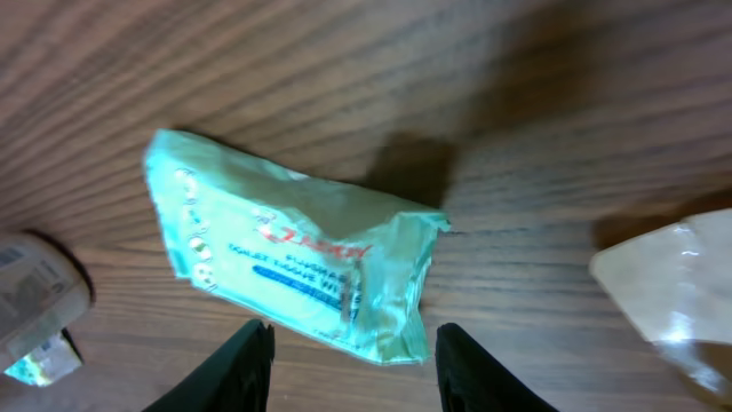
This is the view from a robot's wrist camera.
(1) How far apart are the spot at <276, 191> and the spot at <419, 343> in real space, point to point (cm)?
Solution: 8 centimetres
(2) Tell me if the spot at <419, 343> is beyond 20 centimetres from the camera.
Solution: no
(3) So how far is the spot at <151, 181> from the spot at <458, 268> (cm)?
Solution: 13 centimetres
(4) Which lies at the greater depth: the spot at <276, 191> or the spot at <237, 324>?
Solution: the spot at <237, 324>
(5) The spot at <458, 268> — depth (cm)?
Solution: 15 centimetres
(6) Find the depth of the spot at <168, 42>. In cm, please.
Solution: 14 centimetres
(7) How far off is the spot at <112, 25> from whoever took this picture (cm)?
Solution: 14 centimetres
